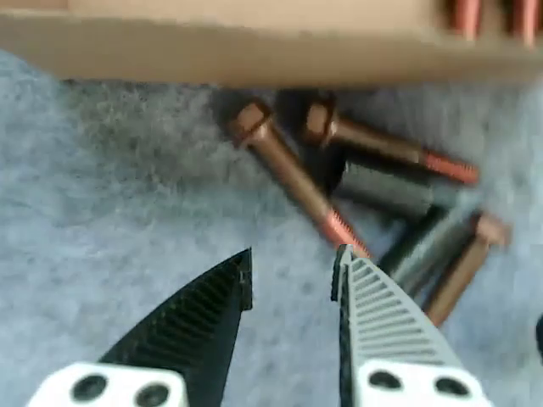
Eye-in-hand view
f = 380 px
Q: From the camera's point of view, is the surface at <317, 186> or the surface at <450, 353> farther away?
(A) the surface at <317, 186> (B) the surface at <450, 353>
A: A
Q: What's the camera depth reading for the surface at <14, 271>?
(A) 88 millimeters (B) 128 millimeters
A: B
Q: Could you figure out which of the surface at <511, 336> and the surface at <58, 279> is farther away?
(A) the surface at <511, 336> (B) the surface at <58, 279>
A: A
